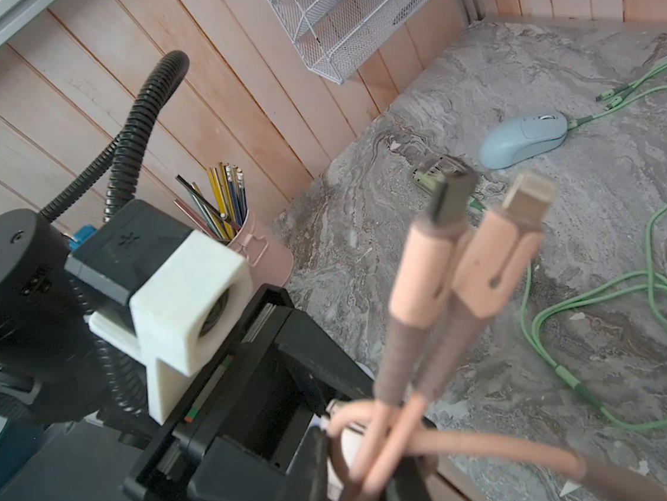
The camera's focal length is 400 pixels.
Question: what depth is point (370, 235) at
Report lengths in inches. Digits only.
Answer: 22.6

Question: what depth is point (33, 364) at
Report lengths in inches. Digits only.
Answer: 7.4

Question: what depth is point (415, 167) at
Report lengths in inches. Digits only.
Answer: 23.7

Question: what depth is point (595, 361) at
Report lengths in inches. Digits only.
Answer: 13.3

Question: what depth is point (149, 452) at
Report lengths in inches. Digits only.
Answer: 6.4

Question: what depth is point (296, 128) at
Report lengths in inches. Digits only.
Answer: 28.2

